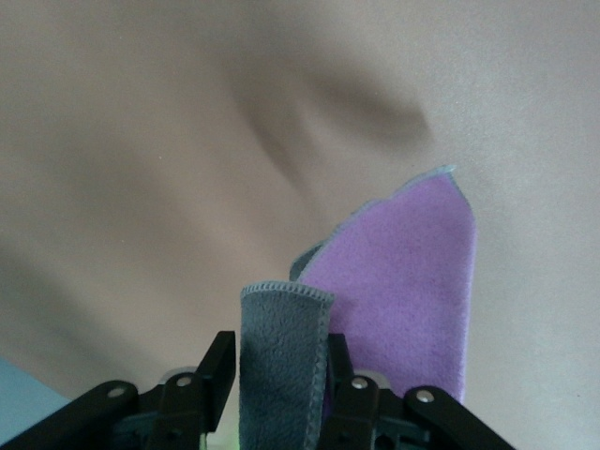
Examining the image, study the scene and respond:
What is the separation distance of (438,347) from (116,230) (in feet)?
1.17

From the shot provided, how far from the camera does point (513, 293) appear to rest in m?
0.37

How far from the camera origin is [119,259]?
42.2 cm

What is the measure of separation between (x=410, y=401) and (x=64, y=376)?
0.72m

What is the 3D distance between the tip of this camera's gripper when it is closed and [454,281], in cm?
9.4

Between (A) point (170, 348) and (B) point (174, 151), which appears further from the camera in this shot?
(A) point (170, 348)

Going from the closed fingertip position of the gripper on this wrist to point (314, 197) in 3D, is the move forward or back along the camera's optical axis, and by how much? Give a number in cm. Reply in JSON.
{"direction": "forward", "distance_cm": 16.8}

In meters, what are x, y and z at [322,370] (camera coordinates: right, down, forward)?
(0.008, 0.056, 0.143)

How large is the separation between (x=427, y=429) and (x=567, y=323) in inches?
14.87

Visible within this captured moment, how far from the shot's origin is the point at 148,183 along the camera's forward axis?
1.147 ft

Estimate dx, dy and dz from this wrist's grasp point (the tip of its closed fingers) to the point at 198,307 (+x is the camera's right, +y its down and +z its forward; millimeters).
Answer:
(-121, 37, 291)

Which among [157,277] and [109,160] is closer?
[109,160]

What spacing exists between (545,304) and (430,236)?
266mm

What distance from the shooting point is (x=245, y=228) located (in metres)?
0.37

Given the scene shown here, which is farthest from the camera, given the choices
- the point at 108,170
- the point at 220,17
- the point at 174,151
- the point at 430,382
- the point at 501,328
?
the point at 501,328

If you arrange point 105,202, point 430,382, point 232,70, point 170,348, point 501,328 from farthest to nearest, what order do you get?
point 170,348
point 501,328
point 105,202
point 232,70
point 430,382

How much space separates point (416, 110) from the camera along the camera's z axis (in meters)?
0.27

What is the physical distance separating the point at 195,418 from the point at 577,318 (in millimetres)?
424

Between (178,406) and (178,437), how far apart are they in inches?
0.70

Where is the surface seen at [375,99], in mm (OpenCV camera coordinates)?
(54, -97, 272)

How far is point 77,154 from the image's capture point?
0.34 metres

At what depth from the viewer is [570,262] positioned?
335mm

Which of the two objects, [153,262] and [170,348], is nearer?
[153,262]

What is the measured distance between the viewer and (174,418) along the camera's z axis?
0.09 m

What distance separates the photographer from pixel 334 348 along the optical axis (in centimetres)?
14.4

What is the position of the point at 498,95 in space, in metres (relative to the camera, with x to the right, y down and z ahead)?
(0.140, -0.096, 0.258)

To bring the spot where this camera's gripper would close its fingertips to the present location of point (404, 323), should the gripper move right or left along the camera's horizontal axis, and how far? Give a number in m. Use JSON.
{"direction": "right", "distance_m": 0.056}
